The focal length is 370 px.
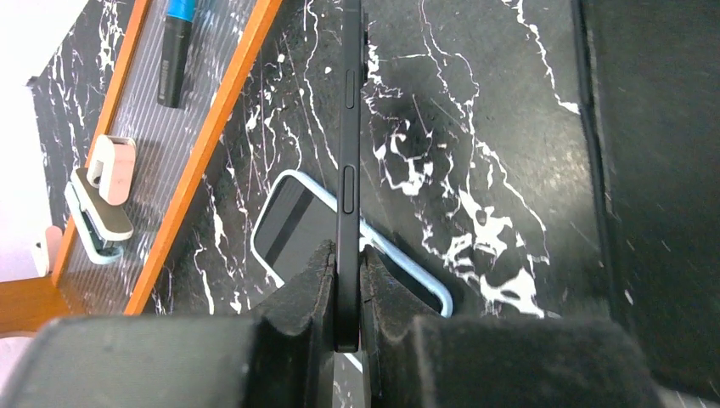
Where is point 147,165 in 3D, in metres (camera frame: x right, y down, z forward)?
(-0.206, -0.042, 0.364)

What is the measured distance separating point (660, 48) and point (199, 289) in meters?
0.365

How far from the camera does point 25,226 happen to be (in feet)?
1.807

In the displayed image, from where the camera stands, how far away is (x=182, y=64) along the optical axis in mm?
311

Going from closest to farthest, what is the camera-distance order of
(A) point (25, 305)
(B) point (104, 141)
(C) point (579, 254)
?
(C) point (579, 254) → (B) point (104, 141) → (A) point (25, 305)

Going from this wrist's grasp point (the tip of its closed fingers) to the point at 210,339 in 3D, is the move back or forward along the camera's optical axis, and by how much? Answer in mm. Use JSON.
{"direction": "back", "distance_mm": 117}

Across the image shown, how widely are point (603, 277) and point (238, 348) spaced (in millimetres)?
186

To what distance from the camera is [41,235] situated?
51.6cm

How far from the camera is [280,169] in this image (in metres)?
0.282

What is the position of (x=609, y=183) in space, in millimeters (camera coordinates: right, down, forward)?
(118, -11, 167)

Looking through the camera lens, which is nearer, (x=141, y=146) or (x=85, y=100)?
(x=141, y=146)

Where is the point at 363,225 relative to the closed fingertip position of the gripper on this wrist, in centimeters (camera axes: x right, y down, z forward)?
(0.9, -0.6, 8.8)

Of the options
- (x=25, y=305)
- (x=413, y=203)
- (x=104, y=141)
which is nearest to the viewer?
(x=413, y=203)

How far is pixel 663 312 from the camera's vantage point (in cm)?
15.7

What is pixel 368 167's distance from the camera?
0.783 feet

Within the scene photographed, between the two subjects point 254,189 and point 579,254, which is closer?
point 579,254

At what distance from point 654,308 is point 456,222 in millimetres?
96

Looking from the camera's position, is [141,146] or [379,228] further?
[141,146]

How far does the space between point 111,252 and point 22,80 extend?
44.0 centimetres

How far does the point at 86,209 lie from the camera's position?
381mm

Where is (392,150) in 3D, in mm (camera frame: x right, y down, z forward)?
(24, -35, 229)

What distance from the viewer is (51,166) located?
21.58 inches

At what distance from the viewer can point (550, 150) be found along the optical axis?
18.1 centimetres

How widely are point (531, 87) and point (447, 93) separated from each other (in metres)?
0.045

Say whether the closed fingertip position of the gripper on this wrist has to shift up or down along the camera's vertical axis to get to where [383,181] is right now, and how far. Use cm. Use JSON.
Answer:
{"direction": "up", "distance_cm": 3.4}

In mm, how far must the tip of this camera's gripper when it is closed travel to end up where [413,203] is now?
85

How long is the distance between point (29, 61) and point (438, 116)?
69.0 centimetres
